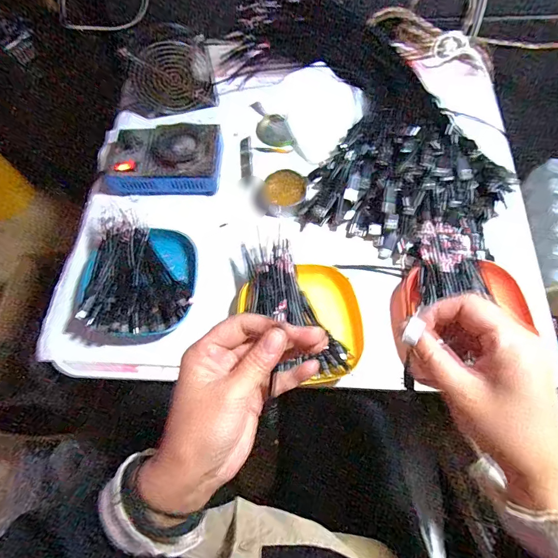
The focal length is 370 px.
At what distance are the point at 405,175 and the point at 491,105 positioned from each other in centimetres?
28.2

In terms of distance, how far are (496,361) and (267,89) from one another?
0.543 metres

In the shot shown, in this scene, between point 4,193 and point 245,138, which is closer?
point 245,138

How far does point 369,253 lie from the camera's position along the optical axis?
1.613 ft

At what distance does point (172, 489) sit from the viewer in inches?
9.67

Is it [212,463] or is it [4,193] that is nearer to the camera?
[212,463]

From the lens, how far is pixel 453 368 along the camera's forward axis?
9.59 inches

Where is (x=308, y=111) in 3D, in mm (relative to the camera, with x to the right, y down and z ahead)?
(46, -259, 580)

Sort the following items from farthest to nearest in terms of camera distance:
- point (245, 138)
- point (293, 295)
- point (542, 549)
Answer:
point (245, 138) → point (293, 295) → point (542, 549)

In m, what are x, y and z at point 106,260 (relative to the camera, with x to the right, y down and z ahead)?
(-0.212, -0.023, 0.460)

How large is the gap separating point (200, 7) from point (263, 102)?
17.5 cm

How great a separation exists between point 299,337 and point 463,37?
600mm

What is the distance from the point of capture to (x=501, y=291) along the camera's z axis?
0.430 metres

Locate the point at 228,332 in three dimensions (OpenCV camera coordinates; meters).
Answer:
(-0.037, 0.040, 0.277)

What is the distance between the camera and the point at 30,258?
937mm

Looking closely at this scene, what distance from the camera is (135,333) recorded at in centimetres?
43.1

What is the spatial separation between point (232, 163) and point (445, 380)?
17.22 inches

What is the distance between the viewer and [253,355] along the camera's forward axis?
0.265 meters

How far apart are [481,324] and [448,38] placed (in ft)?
1.835

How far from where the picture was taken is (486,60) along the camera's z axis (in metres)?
0.610

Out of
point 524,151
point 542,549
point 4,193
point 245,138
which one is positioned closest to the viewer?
point 542,549

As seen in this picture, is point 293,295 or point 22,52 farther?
point 22,52

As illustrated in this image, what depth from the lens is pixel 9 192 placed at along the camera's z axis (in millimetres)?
1004
